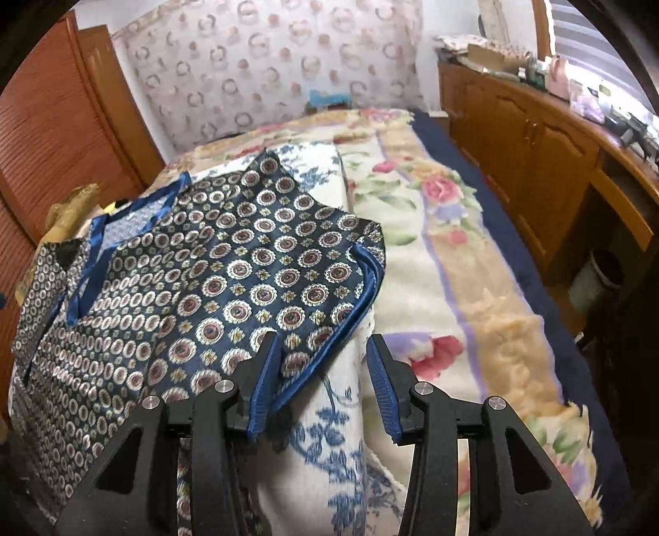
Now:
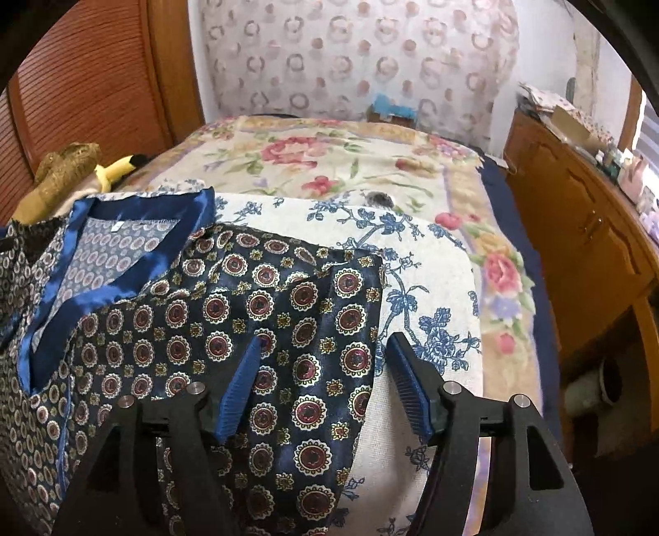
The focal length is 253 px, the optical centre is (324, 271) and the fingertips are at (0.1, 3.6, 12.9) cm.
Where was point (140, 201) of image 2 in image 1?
[142, 200]
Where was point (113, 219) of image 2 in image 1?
[126, 215]
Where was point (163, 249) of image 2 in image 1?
[165, 204]
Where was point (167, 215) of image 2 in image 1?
[163, 195]
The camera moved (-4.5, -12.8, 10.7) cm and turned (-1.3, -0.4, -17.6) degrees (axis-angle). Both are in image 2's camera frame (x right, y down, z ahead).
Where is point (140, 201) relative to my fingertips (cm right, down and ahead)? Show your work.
Match in image 1: (142, 200)
Lens distortion: too large to triangulate
Estimated depth ≈ 20.1 cm
Right of the camera ≈ -18.9 cm
Down from the camera ≈ -7.3 cm
Offset = (right, down, depth) - fingertips = (-18.9, -7.3, 20.1) - (0.1, 3.6, 12.9) = (-19.0, -10.9, 7.2) cm
Between the fingers? no
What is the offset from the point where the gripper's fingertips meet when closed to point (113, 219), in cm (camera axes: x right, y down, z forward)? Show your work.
Match in image 1: (126, 215)
Lens distortion: too large to triangulate
Estimated depth ≈ 18.7 cm
Right of the camera ≈ -21.6 cm
Down from the camera ≈ -5.3 cm
Offset = (right, down, depth) - fingertips = (-21.6, -5.3, 18.7) - (0.1, 3.6, 12.9) = (-21.7, -8.9, 5.8) cm
Between the fingers? no
